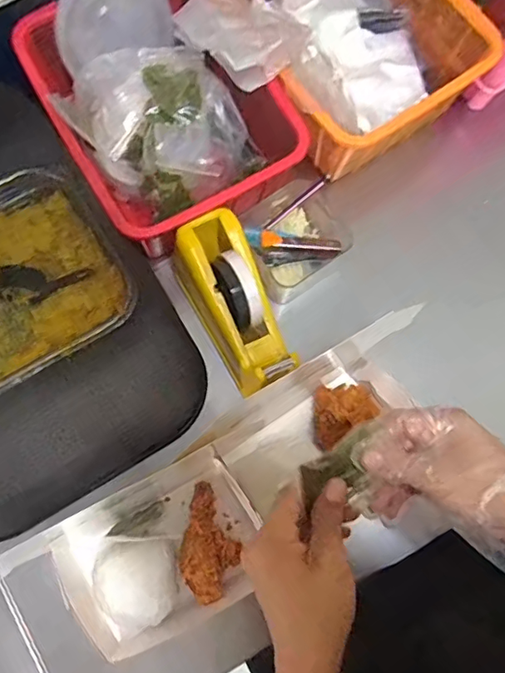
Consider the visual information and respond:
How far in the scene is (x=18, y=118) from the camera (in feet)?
1.942

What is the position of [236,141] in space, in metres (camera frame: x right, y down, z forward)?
(-0.019, -0.216, 0.608)

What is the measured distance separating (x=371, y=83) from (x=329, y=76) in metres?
0.070

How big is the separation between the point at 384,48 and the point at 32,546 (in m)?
0.668

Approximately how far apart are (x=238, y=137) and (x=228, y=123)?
0.062ft

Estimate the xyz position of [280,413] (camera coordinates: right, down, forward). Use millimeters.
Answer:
(31, 87, 588)

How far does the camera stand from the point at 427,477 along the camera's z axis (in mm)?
378

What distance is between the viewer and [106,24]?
0.639 m

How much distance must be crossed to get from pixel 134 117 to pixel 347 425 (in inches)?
15.53

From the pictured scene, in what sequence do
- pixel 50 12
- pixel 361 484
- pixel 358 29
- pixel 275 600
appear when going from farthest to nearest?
pixel 358 29 > pixel 50 12 > pixel 361 484 > pixel 275 600

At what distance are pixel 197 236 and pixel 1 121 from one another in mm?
269

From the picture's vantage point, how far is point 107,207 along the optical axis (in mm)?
528

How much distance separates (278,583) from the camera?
347mm

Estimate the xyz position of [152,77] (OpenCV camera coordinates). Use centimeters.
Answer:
(-11.0, -27.8, 58.6)

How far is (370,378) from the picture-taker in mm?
575

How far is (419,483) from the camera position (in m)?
0.382

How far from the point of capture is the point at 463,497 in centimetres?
36.7

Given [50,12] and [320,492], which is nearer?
[320,492]

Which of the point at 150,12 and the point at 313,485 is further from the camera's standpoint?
the point at 150,12

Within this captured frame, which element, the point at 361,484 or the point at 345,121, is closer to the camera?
the point at 361,484

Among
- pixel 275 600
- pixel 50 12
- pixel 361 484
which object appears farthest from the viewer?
pixel 50 12

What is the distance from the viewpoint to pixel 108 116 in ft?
1.889

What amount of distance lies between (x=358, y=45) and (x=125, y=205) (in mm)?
329
